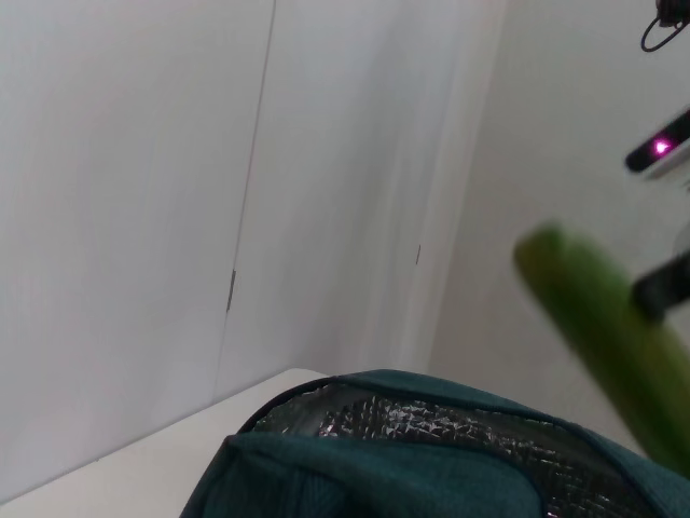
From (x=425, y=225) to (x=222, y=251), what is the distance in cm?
60.2

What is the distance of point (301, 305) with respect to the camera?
30.42 inches

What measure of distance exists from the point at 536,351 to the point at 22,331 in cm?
105.2

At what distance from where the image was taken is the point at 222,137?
55.7 centimetres

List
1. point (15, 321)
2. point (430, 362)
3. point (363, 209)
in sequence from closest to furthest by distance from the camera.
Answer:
point (15, 321)
point (363, 209)
point (430, 362)

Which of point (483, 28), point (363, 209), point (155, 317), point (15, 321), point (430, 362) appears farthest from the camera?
point (430, 362)

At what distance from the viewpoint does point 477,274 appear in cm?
132.2

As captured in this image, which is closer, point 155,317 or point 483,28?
point 155,317

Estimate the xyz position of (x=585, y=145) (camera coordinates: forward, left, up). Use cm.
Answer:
(123.0, -46.0, 21.7)

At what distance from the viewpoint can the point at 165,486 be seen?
48.4cm

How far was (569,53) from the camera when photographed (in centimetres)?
123.0

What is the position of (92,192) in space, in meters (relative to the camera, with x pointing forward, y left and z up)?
(0.441, 0.164, 0.046)

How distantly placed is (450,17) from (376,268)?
0.395m

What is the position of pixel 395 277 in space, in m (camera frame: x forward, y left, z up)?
(1.055, -0.091, -0.026)

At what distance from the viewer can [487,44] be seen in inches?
47.78

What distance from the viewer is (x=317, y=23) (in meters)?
0.655

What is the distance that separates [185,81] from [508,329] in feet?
3.150

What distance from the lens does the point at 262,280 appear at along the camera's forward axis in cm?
67.4

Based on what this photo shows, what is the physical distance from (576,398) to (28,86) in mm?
1138

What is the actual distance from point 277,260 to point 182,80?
0.247m

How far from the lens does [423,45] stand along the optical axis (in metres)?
0.925

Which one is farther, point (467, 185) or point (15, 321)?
point (467, 185)

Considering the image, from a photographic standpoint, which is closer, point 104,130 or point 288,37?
point 104,130
